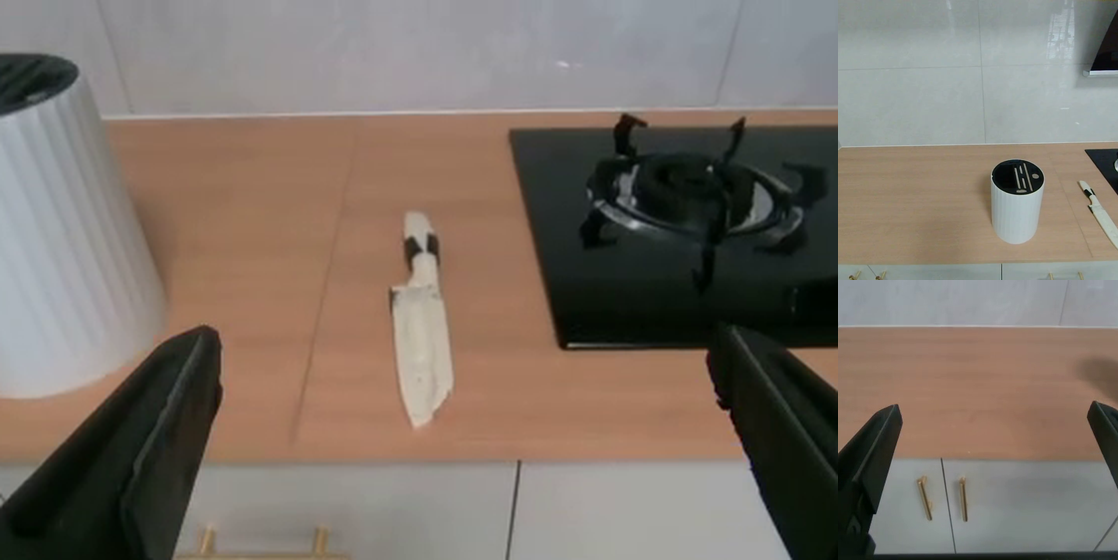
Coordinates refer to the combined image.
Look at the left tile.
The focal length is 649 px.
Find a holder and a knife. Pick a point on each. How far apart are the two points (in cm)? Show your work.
Holder: pixel (3, 220), depth ~ 38.3 cm
Knife: pixel (423, 344), depth ~ 48.7 cm
Gap in the image plane ~ 26.1 cm
Depth gap = 48.7 - 38.3 = 10.4 cm
Total distance = sqrt(gap in the image plane**2 + depth gap**2) = sqrt(26.1**2 + 10.4**2) = 28.1 cm
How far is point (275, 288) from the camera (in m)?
0.57
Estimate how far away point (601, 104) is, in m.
0.87
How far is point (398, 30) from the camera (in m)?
0.81
